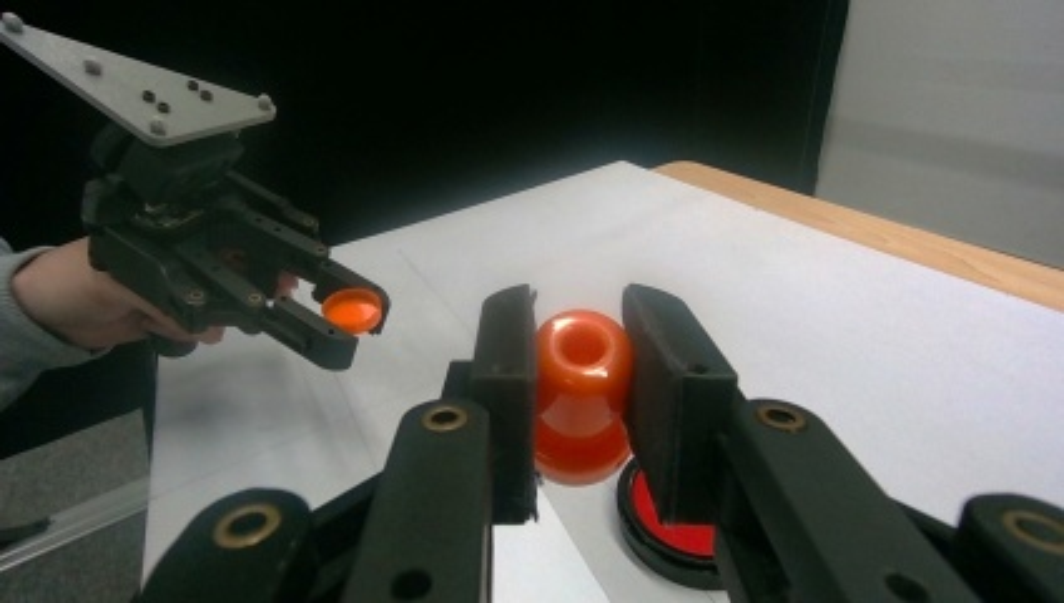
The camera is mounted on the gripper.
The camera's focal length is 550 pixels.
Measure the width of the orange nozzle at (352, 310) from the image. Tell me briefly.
About 2.7 centimeters, judging by the image.
